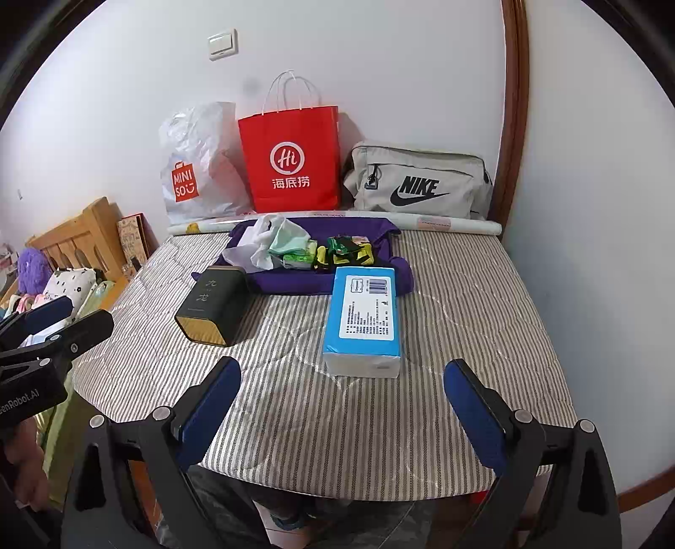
Weighing the blue pack at x=364, y=315 against point x=526, y=153 for camera distance, the nearer is the blue pack at x=364, y=315.
From the viewpoint of this photo, point x=548, y=187 is 460 millimetres away.
Point x=401, y=127 and the blue pack at x=364, y=315 sit about 559 millimetres from each other.
The image puts point x=401, y=127 at a depth of 598 millimetres.
Along the camera's viewing axis, point x=247, y=416 is 282 millimetres out.
Of point x=470, y=357 and point x=431, y=131, nearest the camera position is point x=470, y=357.
The vector from point x=470, y=357 to point x=526, y=153 has a length of 606 millimetres.
